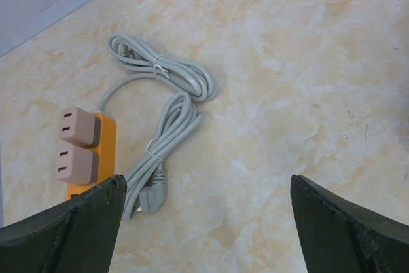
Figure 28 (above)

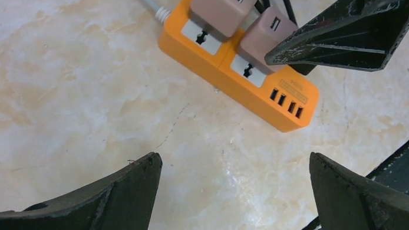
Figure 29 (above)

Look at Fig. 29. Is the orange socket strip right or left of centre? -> Right.
